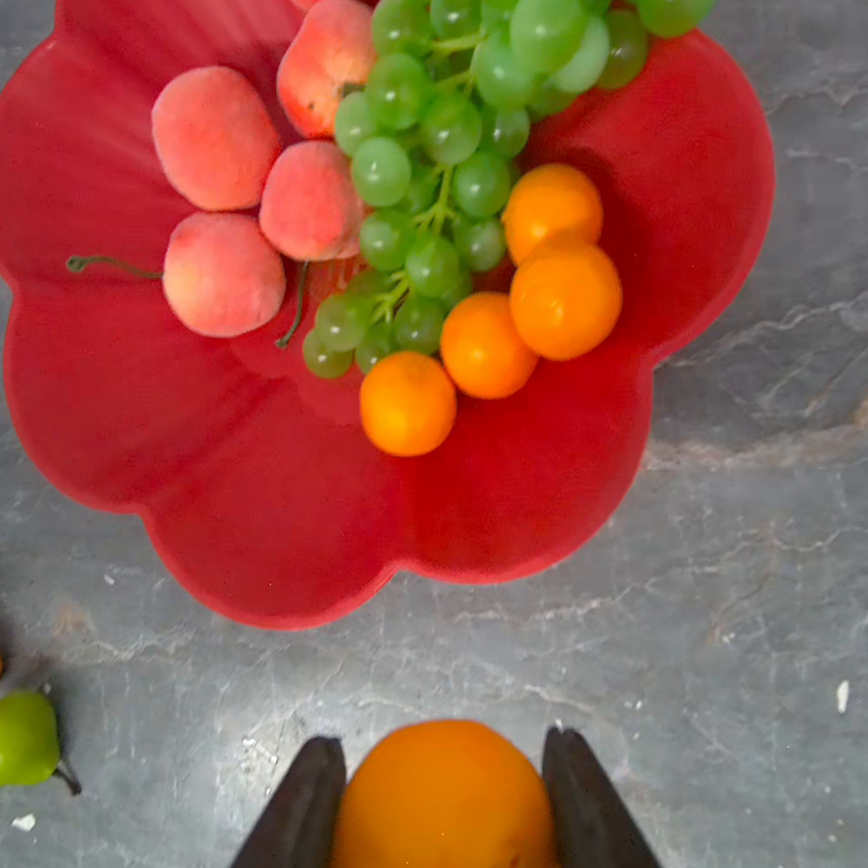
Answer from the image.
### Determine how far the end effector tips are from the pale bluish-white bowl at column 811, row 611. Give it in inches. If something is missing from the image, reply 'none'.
none

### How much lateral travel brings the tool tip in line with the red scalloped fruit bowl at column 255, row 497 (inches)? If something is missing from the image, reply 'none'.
2.6 in to the left

